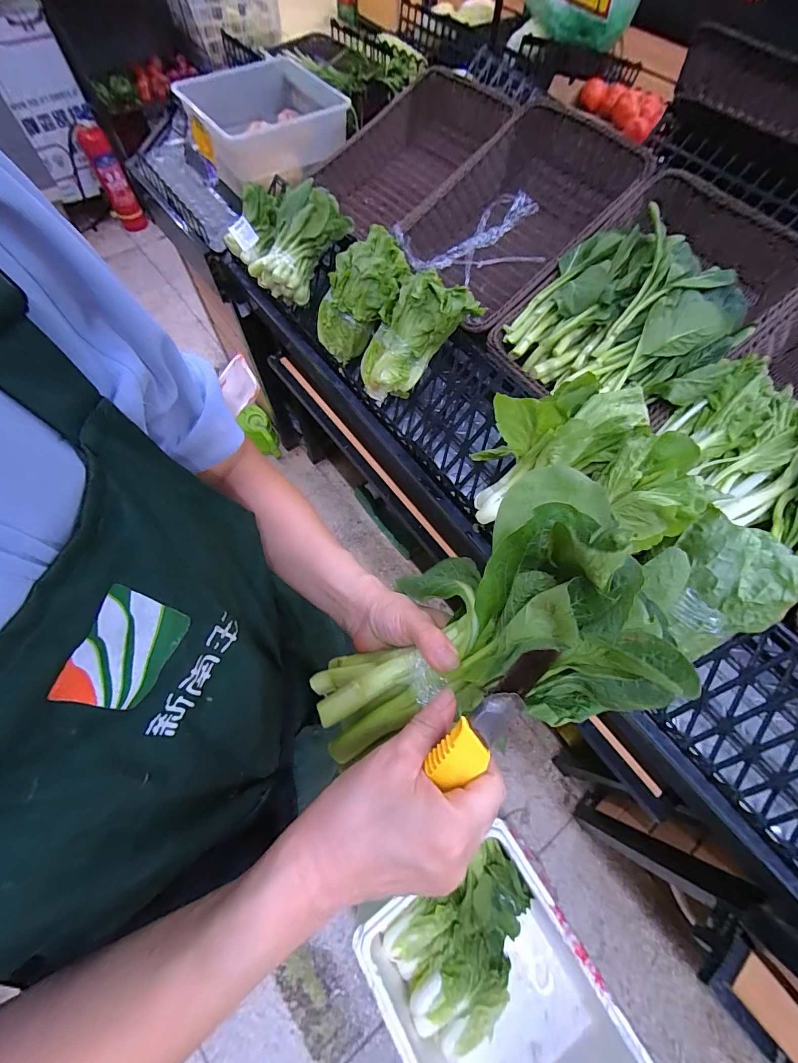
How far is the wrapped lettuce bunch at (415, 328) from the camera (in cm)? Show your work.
Edges: (465, 287), (367, 393)
Real size ≈ 23.7 cm
Size in pixels = sqrt((465 - 367)^2 + (393 - 287)^2) = 144 px
Focal length ≈ 390 px
Distance = focal length * real size / size in pixels = 390 * 23.7 / 144 = 64.2 cm
